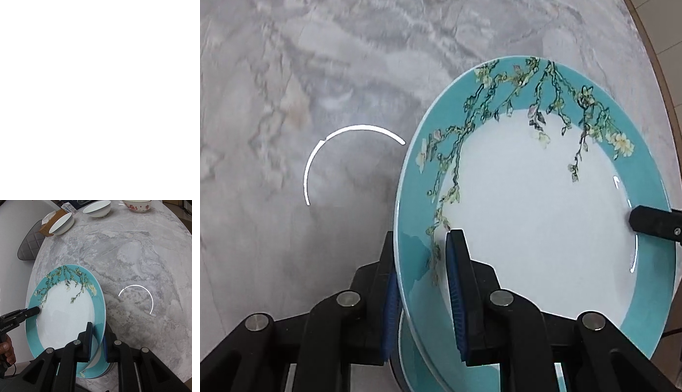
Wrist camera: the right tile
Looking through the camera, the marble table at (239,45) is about 16.4 cm away.
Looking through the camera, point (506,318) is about 7.1 cm away.
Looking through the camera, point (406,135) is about 20.7 cm away.
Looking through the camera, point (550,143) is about 16.9 cm away.
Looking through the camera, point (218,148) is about 15.7 cm away.
